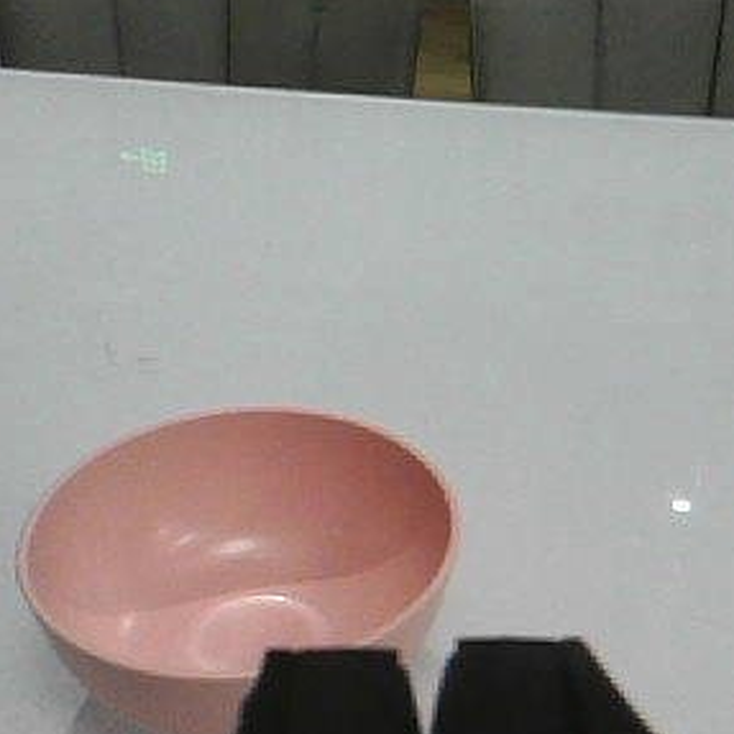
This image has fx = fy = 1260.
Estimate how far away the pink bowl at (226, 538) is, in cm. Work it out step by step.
Real size ≈ 13.2 cm
Edge pixels: (54, 642), (436, 474)
Size in pixels = √((436 − 54)² + (642 − 474)²) = 417 px
Distance = focal length × real size ÷ size in pixels = 1260 × 13.2 ÷ 417 = 39.9 cm
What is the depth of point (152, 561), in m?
0.429
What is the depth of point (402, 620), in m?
0.346
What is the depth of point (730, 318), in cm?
62.0
